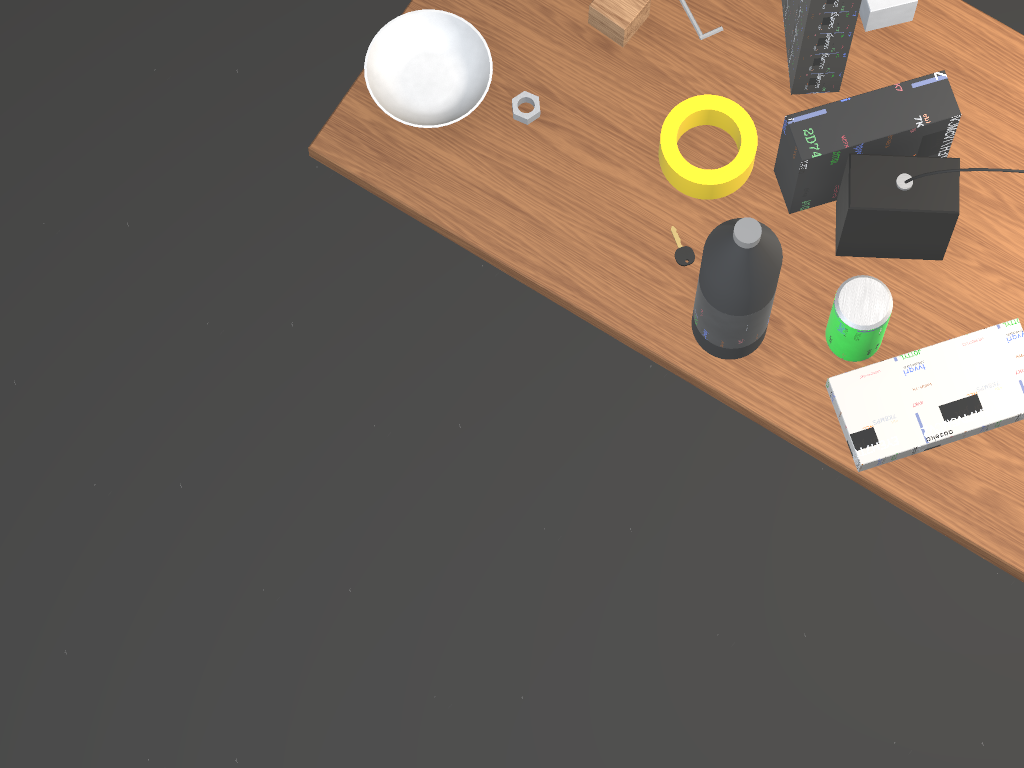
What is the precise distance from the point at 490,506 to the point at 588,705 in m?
0.302

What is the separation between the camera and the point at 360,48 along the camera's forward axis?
4.761 m

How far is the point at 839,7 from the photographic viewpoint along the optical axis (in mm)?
3806

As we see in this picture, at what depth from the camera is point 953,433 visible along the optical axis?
388.2 centimetres

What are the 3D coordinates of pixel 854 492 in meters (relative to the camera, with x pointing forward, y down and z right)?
(4.564, 0.146, 0.461)

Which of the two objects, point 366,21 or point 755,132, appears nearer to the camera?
point 755,132

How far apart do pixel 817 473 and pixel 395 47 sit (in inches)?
36.38

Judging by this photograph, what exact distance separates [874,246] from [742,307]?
0.831ft

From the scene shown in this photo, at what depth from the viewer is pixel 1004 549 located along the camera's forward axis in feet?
12.697

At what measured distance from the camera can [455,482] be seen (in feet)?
14.983

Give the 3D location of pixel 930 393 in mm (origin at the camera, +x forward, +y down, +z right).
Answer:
(3897, 11, 481)

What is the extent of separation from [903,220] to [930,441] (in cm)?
25.5

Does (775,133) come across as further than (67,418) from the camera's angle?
No

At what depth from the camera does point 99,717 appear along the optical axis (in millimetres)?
4466

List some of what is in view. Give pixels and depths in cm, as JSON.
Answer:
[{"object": "bottle", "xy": [736, 288], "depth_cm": 371.4}, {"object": "box", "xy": [931, 395], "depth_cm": 389.6}]

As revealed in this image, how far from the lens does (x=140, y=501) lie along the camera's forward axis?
4.557 m

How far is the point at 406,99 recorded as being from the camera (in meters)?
4.033
